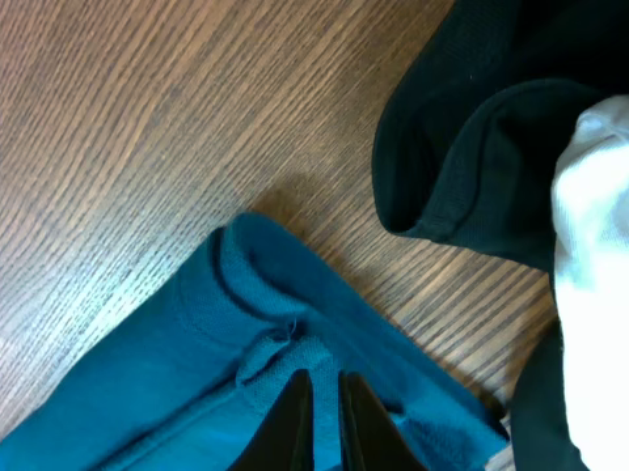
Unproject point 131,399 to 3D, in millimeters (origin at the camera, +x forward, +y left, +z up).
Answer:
(173, 73, -66)

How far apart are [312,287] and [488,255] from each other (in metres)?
0.06

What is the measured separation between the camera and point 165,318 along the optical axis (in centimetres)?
15.2

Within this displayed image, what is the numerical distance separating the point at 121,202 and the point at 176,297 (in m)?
0.06

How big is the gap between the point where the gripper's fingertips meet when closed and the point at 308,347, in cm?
5.5

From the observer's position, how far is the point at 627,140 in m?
0.10

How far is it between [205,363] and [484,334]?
4.12 inches

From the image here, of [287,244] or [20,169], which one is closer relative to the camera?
[287,244]

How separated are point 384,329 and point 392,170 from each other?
0.206 ft

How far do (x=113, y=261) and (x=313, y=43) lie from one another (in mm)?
123

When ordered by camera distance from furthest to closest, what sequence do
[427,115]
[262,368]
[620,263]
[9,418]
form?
1. [9,418]
2. [262,368]
3. [427,115]
4. [620,263]

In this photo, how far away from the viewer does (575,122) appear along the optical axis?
11.7cm

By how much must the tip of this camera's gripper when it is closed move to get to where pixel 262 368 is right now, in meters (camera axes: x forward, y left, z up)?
(0.058, 0.023, -0.013)

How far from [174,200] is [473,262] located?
118 mm

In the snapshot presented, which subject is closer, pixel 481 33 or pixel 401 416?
pixel 481 33

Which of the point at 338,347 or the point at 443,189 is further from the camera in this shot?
the point at 338,347

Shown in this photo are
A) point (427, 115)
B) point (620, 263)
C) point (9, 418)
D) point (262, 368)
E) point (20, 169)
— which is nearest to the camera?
point (620, 263)

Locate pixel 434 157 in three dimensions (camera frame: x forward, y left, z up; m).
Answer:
(0.135, -0.039, 0.025)

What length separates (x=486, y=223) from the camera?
12.8 centimetres

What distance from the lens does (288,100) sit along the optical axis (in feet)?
0.49

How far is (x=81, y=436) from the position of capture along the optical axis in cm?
19.0

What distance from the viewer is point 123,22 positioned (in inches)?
6.15

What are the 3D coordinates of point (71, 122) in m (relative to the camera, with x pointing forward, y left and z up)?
(0.173, 0.097, 0.045)

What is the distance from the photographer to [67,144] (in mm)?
176

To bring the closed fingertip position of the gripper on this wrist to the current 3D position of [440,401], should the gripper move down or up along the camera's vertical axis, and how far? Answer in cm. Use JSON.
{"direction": "down", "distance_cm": 2.9}

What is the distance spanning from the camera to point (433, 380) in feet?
0.53

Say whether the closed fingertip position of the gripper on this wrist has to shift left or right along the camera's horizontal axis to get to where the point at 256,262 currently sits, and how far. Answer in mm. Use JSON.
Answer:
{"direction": "left", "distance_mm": 23}
